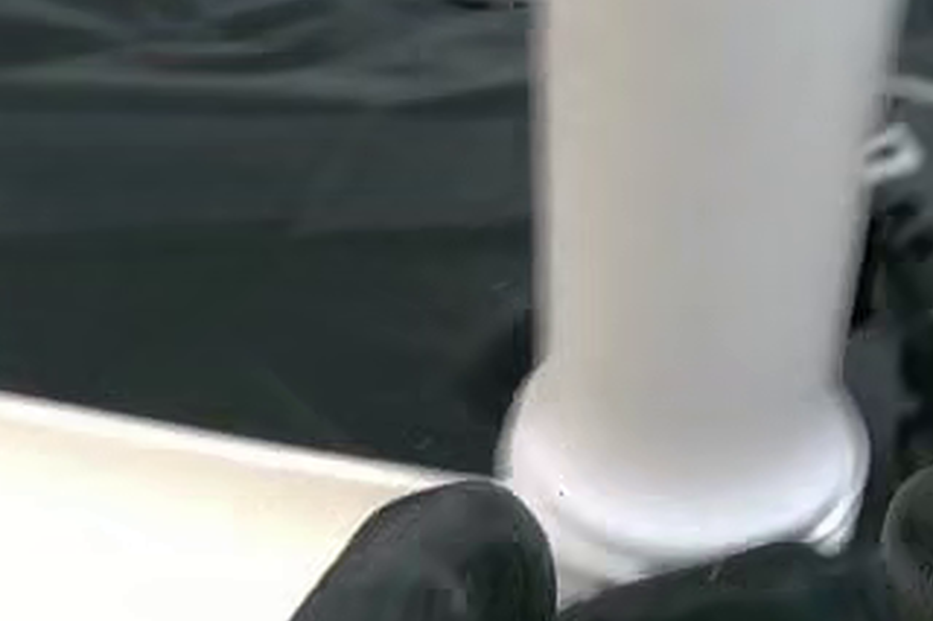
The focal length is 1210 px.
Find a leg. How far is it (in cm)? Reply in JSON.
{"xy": [709, 132], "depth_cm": 14.1}
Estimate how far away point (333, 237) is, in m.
0.352
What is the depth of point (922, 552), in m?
0.092
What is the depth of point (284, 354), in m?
0.302
